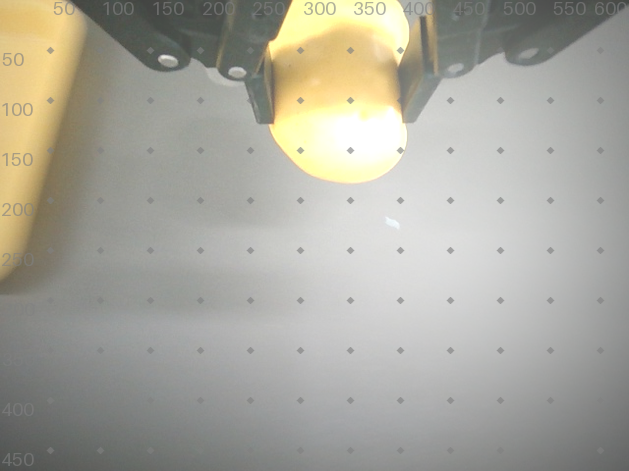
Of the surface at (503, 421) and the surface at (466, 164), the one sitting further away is the surface at (466, 164).
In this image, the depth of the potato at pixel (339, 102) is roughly 0.140 meters.
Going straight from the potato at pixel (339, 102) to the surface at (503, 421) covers 0.240 meters.
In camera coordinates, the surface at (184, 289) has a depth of 0.271 meters.
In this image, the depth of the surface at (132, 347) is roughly 0.257 meters.
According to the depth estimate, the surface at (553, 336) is 0.274 meters from the camera.
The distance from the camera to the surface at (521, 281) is 0.287 meters.
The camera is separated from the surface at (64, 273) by 0.270 meters.
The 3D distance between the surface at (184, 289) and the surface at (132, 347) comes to 0.051 meters.
